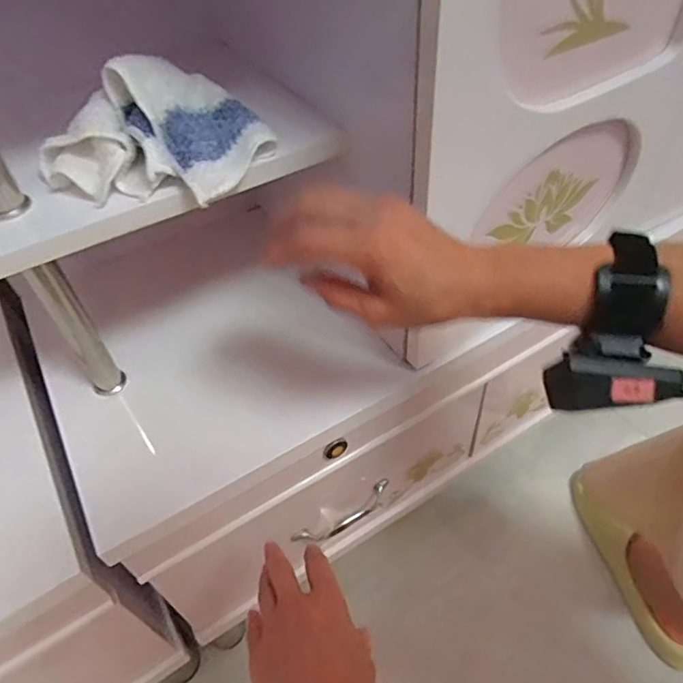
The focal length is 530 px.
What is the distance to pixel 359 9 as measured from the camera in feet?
1.316

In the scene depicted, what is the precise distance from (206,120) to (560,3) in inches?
9.77

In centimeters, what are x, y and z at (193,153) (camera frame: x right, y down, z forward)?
(-9.9, -12.6, 35.7)

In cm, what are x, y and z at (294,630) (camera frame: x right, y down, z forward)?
(-2.8, 17.2, 31.8)

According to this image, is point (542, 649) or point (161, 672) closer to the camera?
point (161, 672)

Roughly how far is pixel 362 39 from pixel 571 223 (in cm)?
25.8

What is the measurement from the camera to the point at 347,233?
0.289m

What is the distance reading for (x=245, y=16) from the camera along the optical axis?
18.62 inches

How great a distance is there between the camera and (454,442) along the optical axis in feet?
2.360

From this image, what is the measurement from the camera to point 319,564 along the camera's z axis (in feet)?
1.285

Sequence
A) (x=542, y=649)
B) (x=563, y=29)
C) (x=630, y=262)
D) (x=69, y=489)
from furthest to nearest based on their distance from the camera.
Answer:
1. (x=542, y=649)
2. (x=69, y=489)
3. (x=563, y=29)
4. (x=630, y=262)

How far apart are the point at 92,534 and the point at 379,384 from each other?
10.70 inches

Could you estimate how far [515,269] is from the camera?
30.2cm

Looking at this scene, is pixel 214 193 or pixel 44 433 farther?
pixel 44 433

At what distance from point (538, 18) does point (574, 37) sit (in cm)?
4.4

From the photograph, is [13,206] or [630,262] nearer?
[630,262]

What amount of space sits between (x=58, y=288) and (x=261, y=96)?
258 mm

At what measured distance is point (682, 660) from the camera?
2.066 ft

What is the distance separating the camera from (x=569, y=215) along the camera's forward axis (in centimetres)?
50.9

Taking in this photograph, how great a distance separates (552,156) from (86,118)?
35.2 cm

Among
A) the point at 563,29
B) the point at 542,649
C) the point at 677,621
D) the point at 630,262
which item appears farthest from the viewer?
the point at 542,649

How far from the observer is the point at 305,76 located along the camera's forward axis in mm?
474

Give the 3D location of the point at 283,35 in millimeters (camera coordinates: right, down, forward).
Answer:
(-50, -264, 461)
